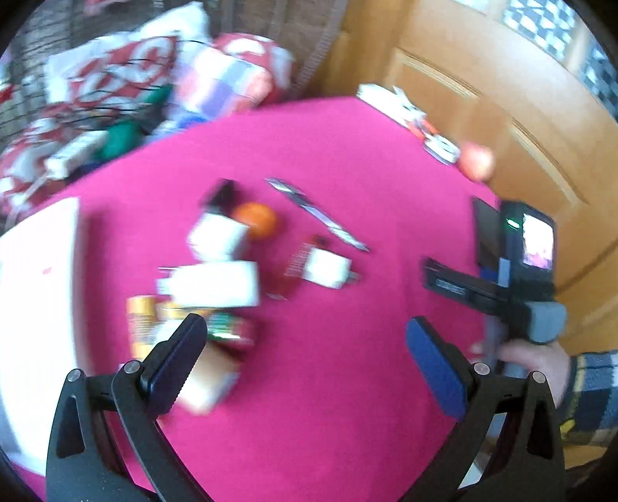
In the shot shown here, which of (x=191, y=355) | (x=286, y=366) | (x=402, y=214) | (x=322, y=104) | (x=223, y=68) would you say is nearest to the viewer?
(x=191, y=355)

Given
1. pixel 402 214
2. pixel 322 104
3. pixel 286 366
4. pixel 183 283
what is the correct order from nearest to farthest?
pixel 183 283 < pixel 286 366 < pixel 402 214 < pixel 322 104

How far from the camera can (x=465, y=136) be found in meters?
0.41

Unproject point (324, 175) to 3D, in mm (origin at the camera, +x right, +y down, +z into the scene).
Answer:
(22, -102, 314)

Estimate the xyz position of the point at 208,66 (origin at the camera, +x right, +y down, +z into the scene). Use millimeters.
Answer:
(-214, -395, 366)

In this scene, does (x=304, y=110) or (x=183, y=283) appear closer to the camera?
(x=183, y=283)

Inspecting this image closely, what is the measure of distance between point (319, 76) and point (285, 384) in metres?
0.78

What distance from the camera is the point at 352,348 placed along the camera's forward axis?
202 millimetres

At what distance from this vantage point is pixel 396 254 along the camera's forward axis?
0.874 ft

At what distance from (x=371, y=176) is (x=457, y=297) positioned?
22.0cm

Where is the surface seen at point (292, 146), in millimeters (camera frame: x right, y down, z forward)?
(-24, -159, 338)

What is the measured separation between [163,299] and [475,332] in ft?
1.14

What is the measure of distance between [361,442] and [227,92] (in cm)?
53.5

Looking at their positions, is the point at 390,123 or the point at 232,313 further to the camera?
the point at 390,123

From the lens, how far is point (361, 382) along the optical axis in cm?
18.7

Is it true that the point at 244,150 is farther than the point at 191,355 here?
Yes

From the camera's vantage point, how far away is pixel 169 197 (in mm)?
250

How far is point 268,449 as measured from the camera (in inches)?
5.61

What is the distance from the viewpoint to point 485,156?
1.117ft

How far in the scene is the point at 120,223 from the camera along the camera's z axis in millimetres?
218

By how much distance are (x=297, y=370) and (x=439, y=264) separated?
17.1 cm

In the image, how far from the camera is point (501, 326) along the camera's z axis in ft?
0.44

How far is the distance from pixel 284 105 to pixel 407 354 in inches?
18.00
